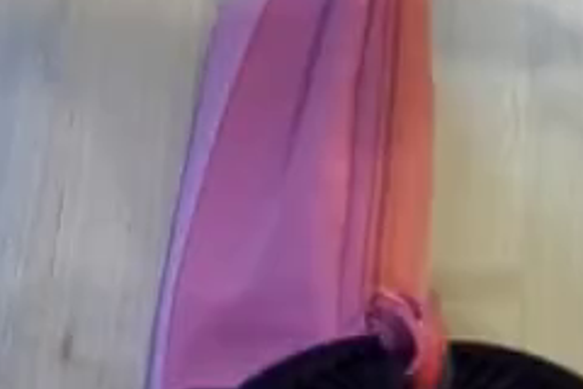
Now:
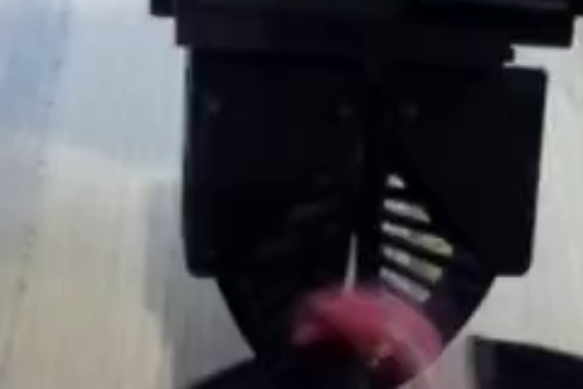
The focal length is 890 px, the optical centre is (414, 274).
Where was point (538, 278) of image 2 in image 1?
out of view
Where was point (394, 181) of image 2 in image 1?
out of view
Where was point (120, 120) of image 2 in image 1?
out of view
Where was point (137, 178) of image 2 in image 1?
out of view
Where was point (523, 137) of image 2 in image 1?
out of view
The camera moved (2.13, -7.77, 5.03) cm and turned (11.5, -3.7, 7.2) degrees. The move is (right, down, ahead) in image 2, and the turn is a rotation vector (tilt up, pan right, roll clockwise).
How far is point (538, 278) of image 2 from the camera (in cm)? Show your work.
Same point in image 1: out of view, so can't triangulate
Estimated depth ~ 36.6 cm
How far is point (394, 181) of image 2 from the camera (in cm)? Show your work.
Same point in image 1: out of view, so can't triangulate
Estimated depth ~ 22.2 cm
